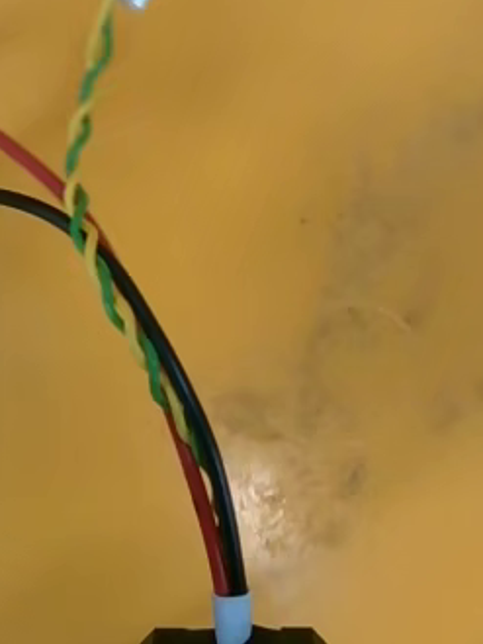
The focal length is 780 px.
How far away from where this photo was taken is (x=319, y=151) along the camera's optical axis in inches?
5.03

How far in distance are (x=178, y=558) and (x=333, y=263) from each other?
7.3 cm

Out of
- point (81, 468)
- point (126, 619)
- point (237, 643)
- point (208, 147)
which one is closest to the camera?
point (237, 643)

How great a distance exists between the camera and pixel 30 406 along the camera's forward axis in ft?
0.472

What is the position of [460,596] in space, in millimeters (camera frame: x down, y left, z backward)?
(63, -51, -183)

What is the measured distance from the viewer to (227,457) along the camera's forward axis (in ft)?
0.509

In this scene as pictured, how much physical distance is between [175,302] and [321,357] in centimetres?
3.0

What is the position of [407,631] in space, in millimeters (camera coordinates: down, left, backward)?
(73, -39, -186)

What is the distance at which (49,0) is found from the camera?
0.112 m

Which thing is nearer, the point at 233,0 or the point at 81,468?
the point at 233,0

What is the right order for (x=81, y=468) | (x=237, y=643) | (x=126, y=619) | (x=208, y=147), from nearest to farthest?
(x=237, y=643), (x=208, y=147), (x=81, y=468), (x=126, y=619)

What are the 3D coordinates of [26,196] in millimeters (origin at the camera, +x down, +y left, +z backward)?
(-21, 35, -125)

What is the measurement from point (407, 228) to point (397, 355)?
2.6 cm

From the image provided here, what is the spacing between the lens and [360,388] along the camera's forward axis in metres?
0.151

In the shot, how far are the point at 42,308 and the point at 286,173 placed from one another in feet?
0.159

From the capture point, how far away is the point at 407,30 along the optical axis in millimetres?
120

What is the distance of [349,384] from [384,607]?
63 millimetres

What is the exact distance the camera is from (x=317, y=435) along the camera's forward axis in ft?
0.510

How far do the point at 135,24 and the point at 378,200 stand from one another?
1.97 inches

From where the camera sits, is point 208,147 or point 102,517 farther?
point 102,517

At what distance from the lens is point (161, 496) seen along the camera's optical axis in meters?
0.158

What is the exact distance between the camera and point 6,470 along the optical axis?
0.493 ft

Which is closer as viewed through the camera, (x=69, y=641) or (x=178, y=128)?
(x=178, y=128)
